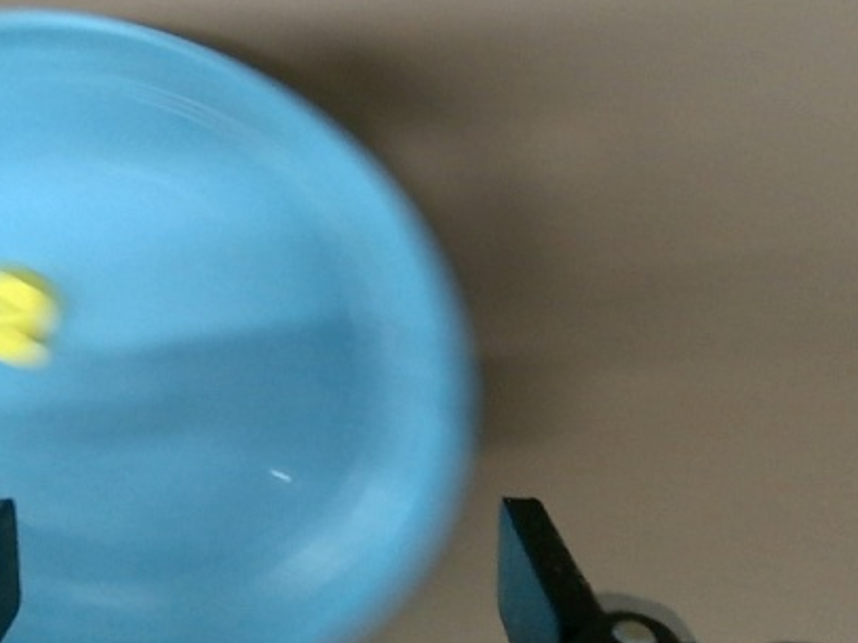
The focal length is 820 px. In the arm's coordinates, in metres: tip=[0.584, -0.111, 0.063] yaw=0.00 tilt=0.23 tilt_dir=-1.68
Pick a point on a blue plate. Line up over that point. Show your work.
Blue plate: pixel (45, 260)
Going straight down, the gripper lands at: (278, 368)
Gap right in the picture ≈ -0.061 m
Gap up in the picture ≈ 0.032 m
Picture right, in the arm's axes = (cos(yaw), sin(yaw)) = (cos(0.00), sin(0.00)) = (1.000, 0.000)
Picture up, in the arm's axes = (-sin(yaw), cos(yaw)) = (0.000, 1.000)
Move = gap right × picture right + gap up × picture up = -0.061 × (1.000, 0.000) + 0.032 × (0.000, 1.000) = (-0.061, 0.032) m
Goal = tip + move = (0.584, -0.111) + (-0.061, 0.032) = (0.523, -0.079) m
Distance to move = √((-0.061)² + 0.032²) = 0.069 m
Lined up before moving (within 0.02 m)? 0.069 ≥ 0.02, so no
